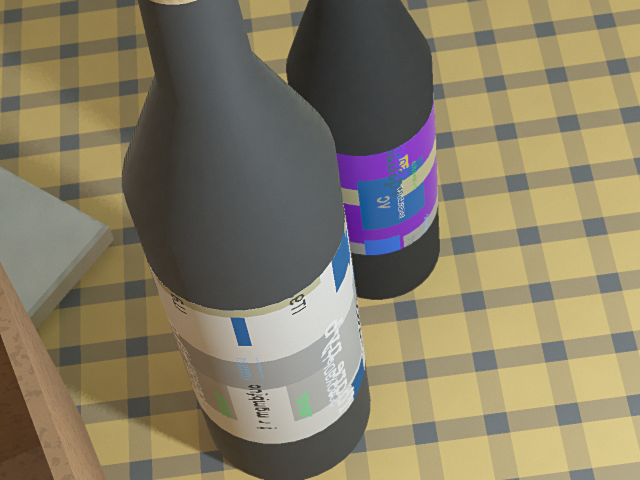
The actual distance between pixel <296, 5> and pixel <13, 276> is close to 22.4 cm.
Pixel <529, 68> has a depth from the camera of 74.6 cm.
From the camera's viewpoint, the farther of pixel <210, 184> and pixel <513, 325> is pixel <513, 325>.
